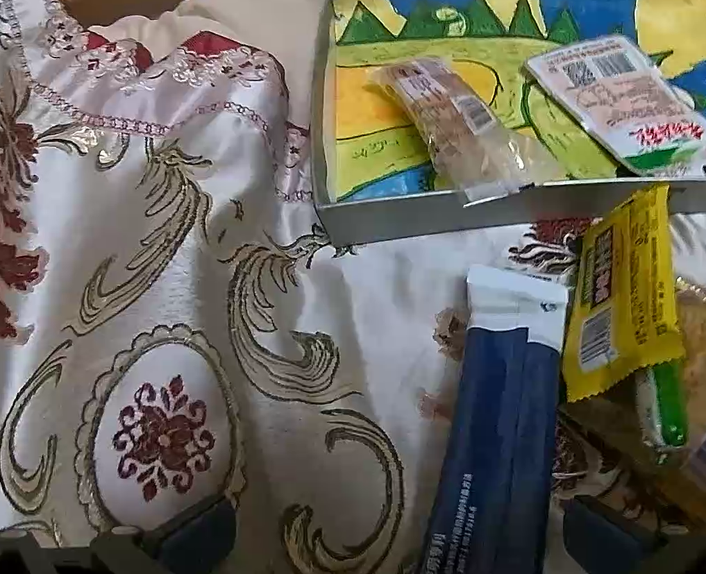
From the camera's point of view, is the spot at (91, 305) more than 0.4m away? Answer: No.
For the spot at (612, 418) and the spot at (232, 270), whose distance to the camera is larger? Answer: The spot at (232, 270).
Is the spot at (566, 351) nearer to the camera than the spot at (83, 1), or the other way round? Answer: The spot at (566, 351).
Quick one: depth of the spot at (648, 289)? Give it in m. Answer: 0.172m.
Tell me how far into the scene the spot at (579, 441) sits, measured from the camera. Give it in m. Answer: 0.179m.
